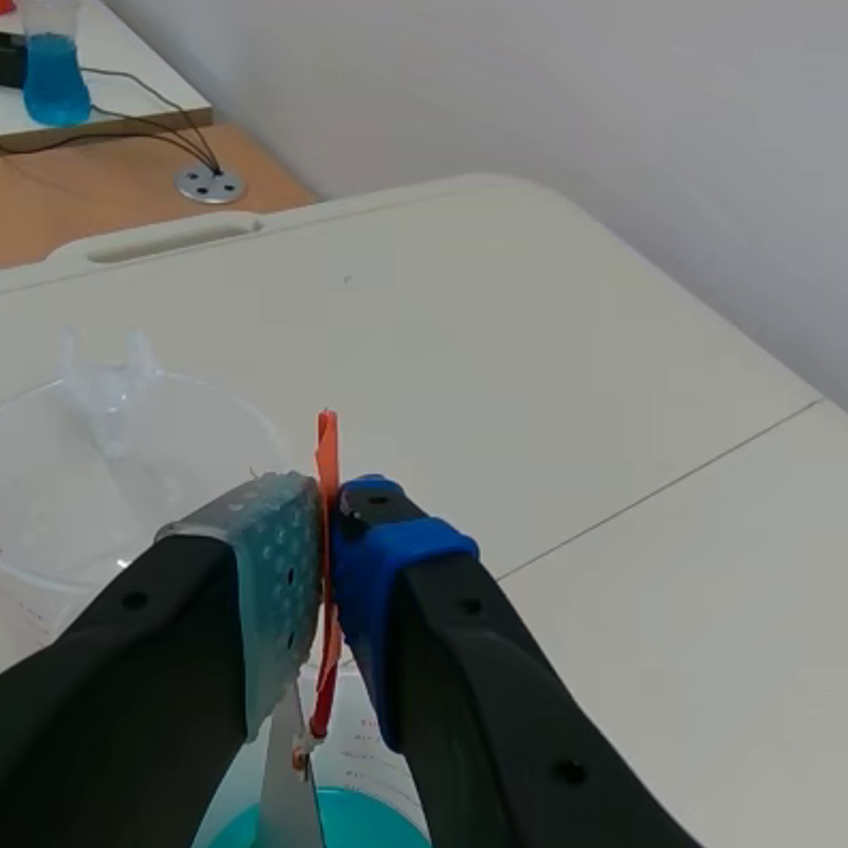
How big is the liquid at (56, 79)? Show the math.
True size ≈ 9.0 cm
Edge pixels: (56, 35), (56, 124)
Size in pixels = 124 − 35 = 89 px
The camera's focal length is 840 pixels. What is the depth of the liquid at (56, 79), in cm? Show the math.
Depth = focal length × true size ÷ size in pixels = 840 × 9.0 ÷ 89 = 84.9 cm
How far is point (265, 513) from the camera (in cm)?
10.9
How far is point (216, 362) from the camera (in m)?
0.411
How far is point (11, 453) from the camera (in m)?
0.265
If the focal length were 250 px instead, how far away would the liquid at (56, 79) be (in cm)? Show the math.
Depth = focal length × true size ÷ size in pixels = 250 × 9.0 ÷ 89 = 25.3 cm
